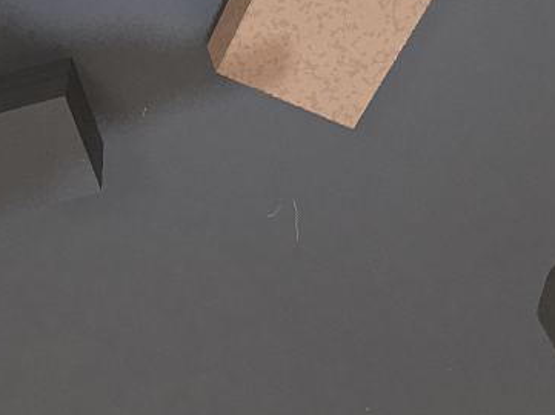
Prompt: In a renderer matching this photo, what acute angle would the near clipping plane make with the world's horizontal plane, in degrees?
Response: 35

